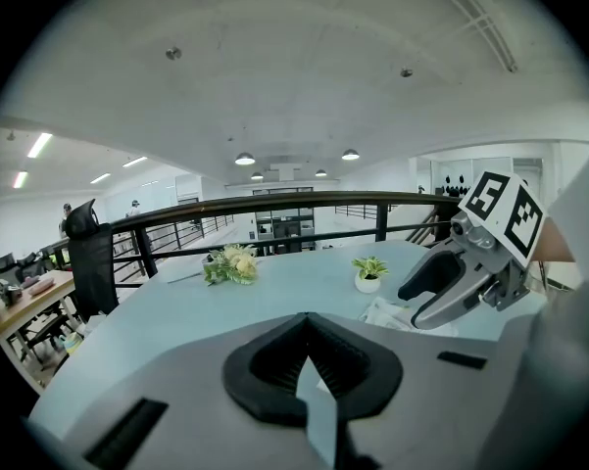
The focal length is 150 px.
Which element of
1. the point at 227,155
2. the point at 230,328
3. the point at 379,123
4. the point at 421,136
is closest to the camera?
the point at 230,328

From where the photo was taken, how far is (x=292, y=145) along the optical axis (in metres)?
4.692

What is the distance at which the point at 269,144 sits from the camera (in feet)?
14.848

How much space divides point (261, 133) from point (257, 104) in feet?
3.940

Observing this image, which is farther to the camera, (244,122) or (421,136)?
(244,122)

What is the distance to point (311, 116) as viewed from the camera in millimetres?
3323

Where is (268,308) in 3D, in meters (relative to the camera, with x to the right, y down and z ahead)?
(-0.058, 0.159, 0.297)

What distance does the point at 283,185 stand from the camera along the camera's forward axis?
6619 millimetres

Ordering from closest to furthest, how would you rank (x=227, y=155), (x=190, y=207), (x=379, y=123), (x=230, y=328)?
(x=230, y=328) → (x=190, y=207) → (x=379, y=123) → (x=227, y=155)

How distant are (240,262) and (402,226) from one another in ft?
3.270

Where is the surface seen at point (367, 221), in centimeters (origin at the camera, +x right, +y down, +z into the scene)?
(243.1, -45.5, 462.4)

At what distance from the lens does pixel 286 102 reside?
2.781m

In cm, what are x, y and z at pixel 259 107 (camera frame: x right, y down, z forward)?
(-87.3, -301.1, 284.0)

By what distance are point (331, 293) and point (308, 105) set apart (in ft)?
13.779

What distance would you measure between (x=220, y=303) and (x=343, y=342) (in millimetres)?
350

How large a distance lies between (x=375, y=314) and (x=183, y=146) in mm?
4504

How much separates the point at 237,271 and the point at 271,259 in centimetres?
19.0

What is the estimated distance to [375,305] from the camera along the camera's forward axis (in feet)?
0.716

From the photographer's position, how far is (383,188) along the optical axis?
4.086m

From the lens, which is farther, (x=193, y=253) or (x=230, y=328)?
(x=193, y=253)

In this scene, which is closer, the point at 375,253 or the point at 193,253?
the point at 375,253

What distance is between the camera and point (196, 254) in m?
0.686

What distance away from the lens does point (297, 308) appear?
0.953 feet
